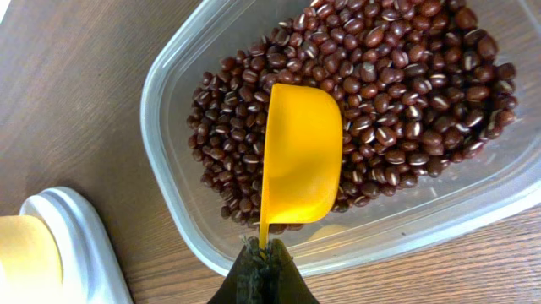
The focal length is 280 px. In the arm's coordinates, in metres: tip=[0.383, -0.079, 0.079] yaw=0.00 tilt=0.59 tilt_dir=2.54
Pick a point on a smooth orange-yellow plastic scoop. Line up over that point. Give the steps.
Smooth orange-yellow plastic scoop: pixel (303, 139)
Spot straight below the gripper: (337, 194)
Offset right in the picture ≈ 0.006 m (as if seen from straight overhead; perspective puts the point's pixel left of the landing spot)
Offset up in the picture ≈ 0.038 m
Picture right, in the arm's axes = (cos(yaw), sin(yaw)) = (cos(0.00), sin(0.00)) = (1.000, 0.000)
Picture up, in the arm's axes = (-sin(yaw), cos(yaw)) = (0.000, 1.000)
Move = offset right × picture right + offset up × picture up = 0.006 × (1.000, 0.000) + 0.038 × (0.000, 1.000) = (0.006, 0.038) m
New position = tip + move = (0.383, -0.079) + (0.006, 0.038) = (0.389, -0.041) m
Distance to move = √(0.006² + 0.038²) = 0.038 m
Lined up to begin with (within 0.02 m)? 0.038 ≥ 0.02, so no
